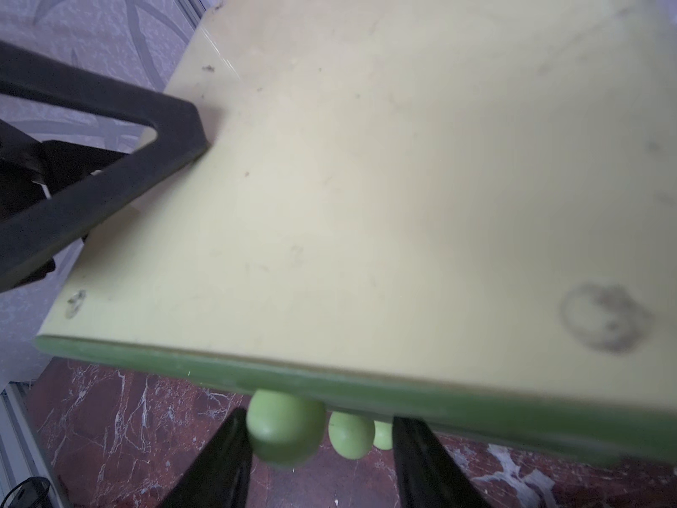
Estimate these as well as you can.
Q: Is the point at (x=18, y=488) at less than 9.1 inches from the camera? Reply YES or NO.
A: NO
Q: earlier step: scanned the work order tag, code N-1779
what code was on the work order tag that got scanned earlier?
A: the work order tag code was N-1779.
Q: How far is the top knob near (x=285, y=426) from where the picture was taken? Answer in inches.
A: 2.7 inches
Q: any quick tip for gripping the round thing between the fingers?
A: center it, then close gently
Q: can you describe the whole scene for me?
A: a cream panel with a green edge and a few scuffs fills most of the view, with round green knobs showing below it near two dark gripper fingers. a black angled bracket-like part sticks in from the left. the floor is reddish and marbled, and there's a pale patterned surface at the upper left.
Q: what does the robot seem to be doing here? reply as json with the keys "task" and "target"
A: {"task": "reaching to grasp something, maybe to pull it", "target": "round green knob"}
